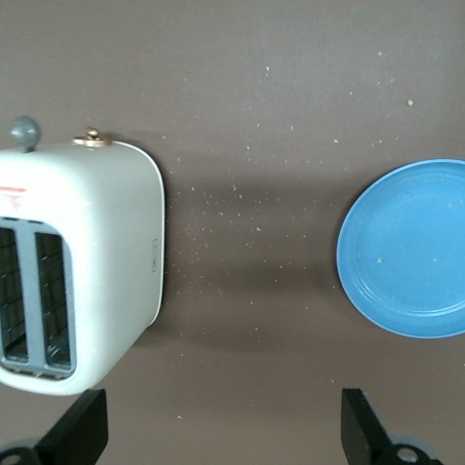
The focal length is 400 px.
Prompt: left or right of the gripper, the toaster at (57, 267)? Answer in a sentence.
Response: To reach the toaster at (57, 267), the hand has to go left.

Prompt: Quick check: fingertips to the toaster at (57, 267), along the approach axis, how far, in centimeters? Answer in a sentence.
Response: The forward offset of the toaster at (57, 267) from the gripper's fingertips along the approach axis is 19.3 centimeters.

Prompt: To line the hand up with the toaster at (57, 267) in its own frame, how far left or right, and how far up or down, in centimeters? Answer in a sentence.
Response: To center the toaster at (57, 267) on the tool axis, the gripper moves 16.3 centimeters to the left and 2.7 centimeters up.

